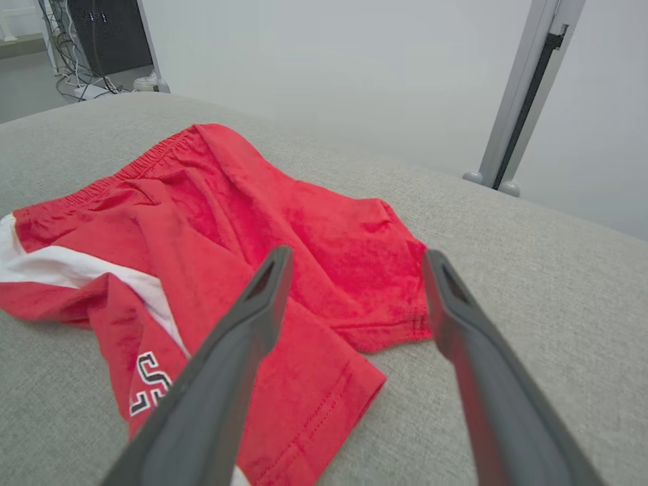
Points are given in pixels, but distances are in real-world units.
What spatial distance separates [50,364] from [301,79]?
0.722m

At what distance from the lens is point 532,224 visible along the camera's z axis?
0.294 meters

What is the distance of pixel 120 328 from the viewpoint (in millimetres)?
178

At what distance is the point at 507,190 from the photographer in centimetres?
59.5

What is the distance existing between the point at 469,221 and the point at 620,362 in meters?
0.151

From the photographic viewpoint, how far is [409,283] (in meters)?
0.205

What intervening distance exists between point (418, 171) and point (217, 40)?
2.412 ft

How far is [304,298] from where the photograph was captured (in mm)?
195

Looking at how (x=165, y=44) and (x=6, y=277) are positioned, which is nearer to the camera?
(x=6, y=277)

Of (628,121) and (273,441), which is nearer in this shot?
(273,441)

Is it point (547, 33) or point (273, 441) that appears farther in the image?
point (547, 33)

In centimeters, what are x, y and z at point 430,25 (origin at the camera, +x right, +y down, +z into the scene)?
(18.1, -37.0, 53.7)

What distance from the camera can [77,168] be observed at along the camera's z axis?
351 mm

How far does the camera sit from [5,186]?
1.078 ft

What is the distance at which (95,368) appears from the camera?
0.190 metres

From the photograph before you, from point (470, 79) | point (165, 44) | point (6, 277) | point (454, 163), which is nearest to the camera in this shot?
point (6, 277)

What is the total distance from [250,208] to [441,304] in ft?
0.632

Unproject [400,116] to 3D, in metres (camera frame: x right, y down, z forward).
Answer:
(0.155, -0.258, 0.657)

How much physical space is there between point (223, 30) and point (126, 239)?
80.9 cm

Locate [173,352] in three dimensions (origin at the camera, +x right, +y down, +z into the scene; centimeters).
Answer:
(-7.0, 5.1, 16.2)

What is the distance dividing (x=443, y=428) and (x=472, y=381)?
0.111 meters

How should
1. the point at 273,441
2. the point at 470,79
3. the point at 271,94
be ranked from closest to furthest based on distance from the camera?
the point at 273,441 < the point at 470,79 < the point at 271,94

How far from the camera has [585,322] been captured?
20.0 cm
